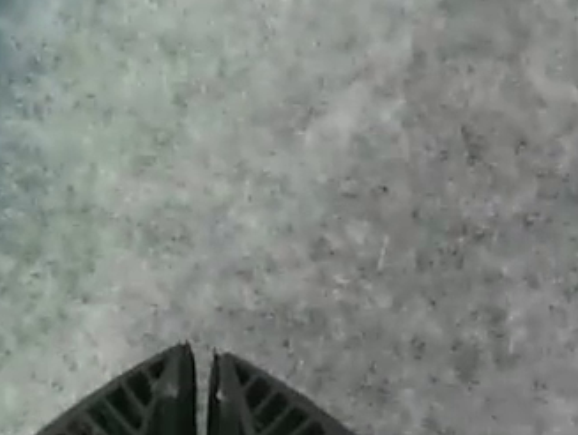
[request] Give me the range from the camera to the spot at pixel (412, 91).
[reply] About 16 centimetres
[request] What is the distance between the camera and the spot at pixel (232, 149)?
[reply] About 15 centimetres
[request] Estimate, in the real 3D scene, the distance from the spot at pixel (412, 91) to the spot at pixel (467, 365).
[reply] About 5 centimetres
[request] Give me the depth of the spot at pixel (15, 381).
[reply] About 14 centimetres
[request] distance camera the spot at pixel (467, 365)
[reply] About 15 centimetres
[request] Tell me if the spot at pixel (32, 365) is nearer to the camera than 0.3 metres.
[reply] Yes
